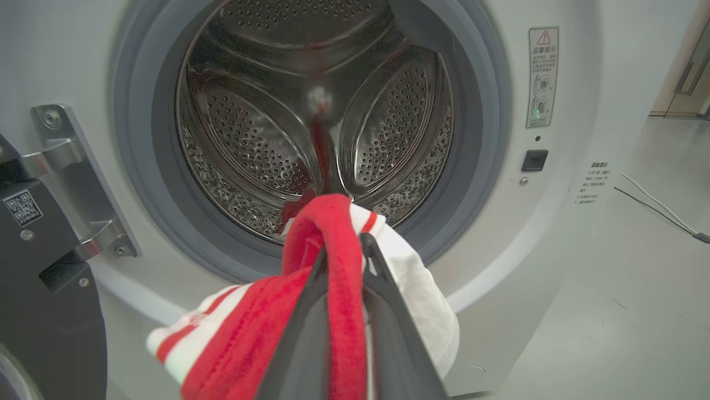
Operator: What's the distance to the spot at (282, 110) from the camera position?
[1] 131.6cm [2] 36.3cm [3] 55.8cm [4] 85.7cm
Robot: 3
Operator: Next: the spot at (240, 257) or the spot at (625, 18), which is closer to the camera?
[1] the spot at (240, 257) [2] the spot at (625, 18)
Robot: 2
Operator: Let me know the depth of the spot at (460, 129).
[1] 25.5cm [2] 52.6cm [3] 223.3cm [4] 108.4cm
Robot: 1
